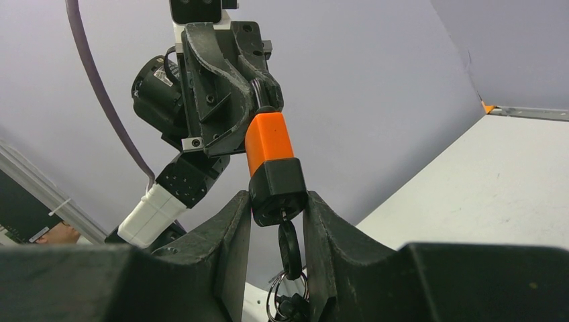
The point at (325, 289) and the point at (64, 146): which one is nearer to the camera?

the point at (325, 289)

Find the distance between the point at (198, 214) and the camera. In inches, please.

29.8 inches

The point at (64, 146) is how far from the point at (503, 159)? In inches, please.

39.6 inches

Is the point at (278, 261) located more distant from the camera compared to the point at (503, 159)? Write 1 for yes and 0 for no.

1

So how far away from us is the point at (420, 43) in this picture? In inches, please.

30.9 inches

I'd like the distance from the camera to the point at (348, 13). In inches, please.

28.5 inches

